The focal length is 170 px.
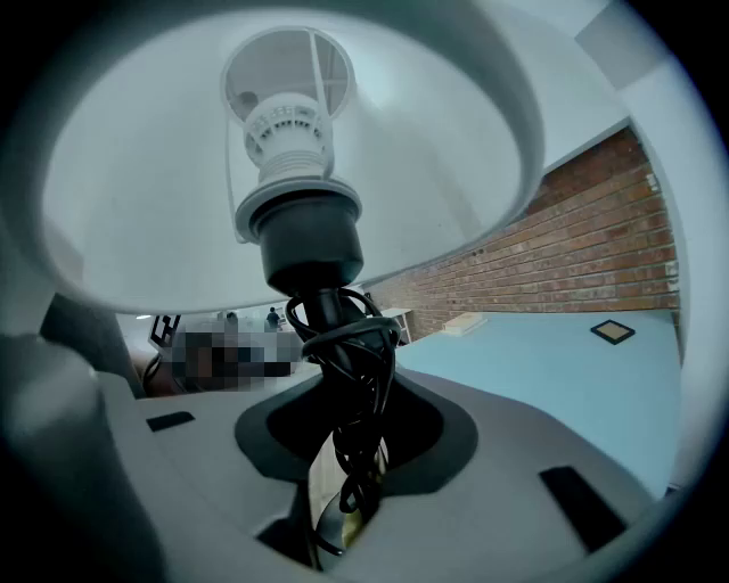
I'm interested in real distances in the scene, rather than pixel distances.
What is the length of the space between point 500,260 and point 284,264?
4.169 feet

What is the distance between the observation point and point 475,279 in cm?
119.5

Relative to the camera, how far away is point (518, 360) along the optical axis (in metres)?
0.504

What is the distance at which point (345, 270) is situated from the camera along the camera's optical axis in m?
0.090

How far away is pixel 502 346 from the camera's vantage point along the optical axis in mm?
644

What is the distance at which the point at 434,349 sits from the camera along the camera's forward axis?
35.78 inches

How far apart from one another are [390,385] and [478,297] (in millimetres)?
1420

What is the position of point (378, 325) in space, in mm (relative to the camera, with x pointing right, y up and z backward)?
(7, -19, -85)

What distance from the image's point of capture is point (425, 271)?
1855mm

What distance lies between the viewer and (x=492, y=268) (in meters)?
1.018

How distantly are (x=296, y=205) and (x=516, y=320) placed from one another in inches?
47.03

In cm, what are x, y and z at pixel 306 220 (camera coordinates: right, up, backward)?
(-3.0, 3.5, -8.4)

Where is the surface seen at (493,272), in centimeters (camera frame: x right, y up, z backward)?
(88.7, 9.4, -101.7)

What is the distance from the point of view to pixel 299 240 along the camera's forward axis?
0.082 m

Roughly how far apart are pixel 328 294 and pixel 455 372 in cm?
76.0

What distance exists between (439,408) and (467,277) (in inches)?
57.52

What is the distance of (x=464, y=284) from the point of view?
4.347ft
